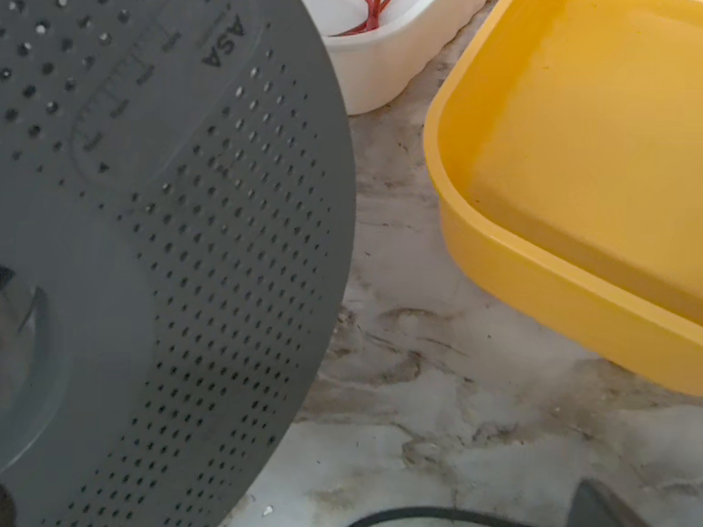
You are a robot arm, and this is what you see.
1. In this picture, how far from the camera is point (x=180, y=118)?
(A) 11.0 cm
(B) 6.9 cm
(A)
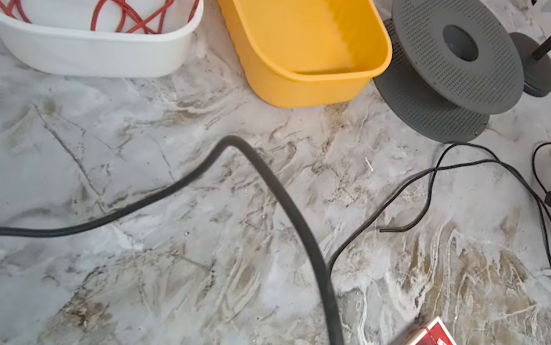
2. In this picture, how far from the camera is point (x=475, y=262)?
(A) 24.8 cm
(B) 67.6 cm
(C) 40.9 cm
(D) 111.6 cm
(C)
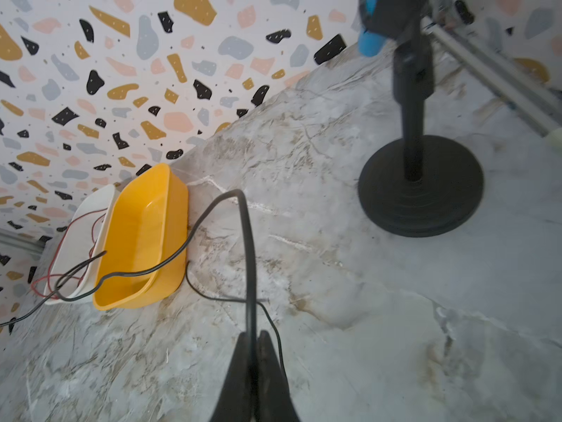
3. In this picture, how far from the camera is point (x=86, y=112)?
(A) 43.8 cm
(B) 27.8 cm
(A)
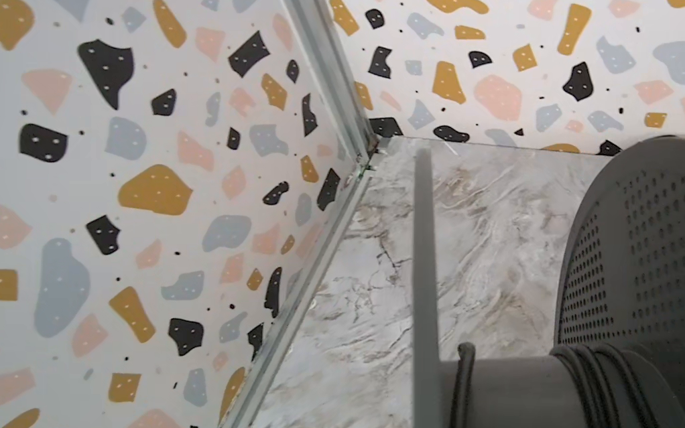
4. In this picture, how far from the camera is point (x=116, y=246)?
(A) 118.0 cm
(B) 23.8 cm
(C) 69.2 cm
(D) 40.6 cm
(D)
